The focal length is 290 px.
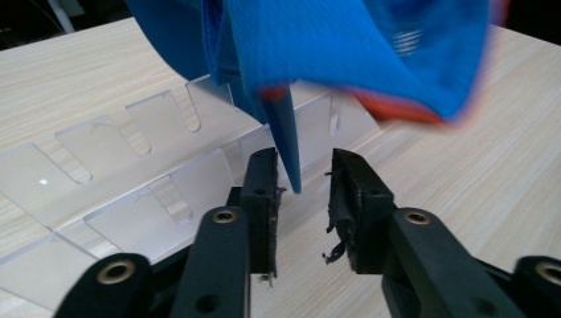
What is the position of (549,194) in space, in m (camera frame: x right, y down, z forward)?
(0.196, 0.025, 0.207)

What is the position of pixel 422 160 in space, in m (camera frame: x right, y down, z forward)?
(0.114, 0.001, 0.229)

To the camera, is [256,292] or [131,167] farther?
[131,167]

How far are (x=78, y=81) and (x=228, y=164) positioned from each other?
25.3cm

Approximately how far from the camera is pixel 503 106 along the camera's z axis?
0.899ft

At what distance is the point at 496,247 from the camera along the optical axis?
181 millimetres

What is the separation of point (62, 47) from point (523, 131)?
509mm

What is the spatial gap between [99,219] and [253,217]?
0.09m

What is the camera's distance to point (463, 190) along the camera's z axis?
0.21 metres

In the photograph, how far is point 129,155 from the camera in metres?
0.19

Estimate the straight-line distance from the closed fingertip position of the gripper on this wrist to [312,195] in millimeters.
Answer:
98

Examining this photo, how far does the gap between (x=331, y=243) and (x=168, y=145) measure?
13.0cm

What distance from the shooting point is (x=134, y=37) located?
0.37 meters

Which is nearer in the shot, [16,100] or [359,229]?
[359,229]

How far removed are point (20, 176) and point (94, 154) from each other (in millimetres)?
36

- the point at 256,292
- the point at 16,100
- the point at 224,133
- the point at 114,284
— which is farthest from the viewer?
the point at 16,100

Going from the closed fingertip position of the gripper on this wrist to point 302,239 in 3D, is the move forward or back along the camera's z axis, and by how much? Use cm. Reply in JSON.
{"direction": "forward", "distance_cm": 7.3}

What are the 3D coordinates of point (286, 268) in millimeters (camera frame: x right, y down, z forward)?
(3, 66, 174)

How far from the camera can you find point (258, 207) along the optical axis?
75 mm

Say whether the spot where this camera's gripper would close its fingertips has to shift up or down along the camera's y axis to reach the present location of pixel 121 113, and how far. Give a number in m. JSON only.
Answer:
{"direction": "up", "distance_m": 0.051}

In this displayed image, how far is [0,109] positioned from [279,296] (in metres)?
0.32

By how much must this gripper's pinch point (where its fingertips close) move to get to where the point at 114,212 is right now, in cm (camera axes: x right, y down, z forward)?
(-8.3, 1.6, 1.3)

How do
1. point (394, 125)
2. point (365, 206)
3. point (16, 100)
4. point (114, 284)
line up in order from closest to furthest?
point (114, 284)
point (365, 206)
point (394, 125)
point (16, 100)

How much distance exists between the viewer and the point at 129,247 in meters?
0.15

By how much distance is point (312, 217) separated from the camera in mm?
196

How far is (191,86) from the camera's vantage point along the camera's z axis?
0.618ft

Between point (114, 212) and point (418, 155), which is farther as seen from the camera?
point (418, 155)
